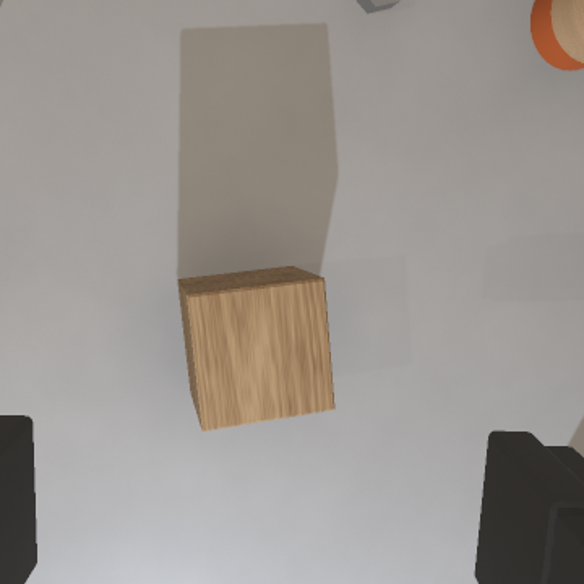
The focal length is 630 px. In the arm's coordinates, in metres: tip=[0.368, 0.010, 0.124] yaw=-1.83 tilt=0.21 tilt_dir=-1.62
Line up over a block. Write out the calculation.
Block: at (257, 346)
Spot straight below the gripper: (178, 311)
Gap right in the picture ≈ 0.025 m
Gap up in the picture ≈ -0.005 m
Picture right, in the arm's axes = (cos(yaw), sin(yaw)) = (cos(-1.83), sin(-1.83)) = (-0.256, -0.967)
Picture up, in the arm's axes = (-sin(yaw), cos(yaw)) = (0.967, -0.256)
Move = gap right · picture right + gap up · picture up = 0.025 · (-0.256, -0.967) + (-0.005) · (0.967, -0.256) = (-0.011, -0.023) m
New position = tip + move = (0.368, 0.010) + (-0.011, -0.023) = (0.357, -0.013) m
Length of the move = √((-0.011)² + (-0.023)²) = 0.025 m
Already lined up (within 0.02 m)? 0.025 ≥ 0.02, so no
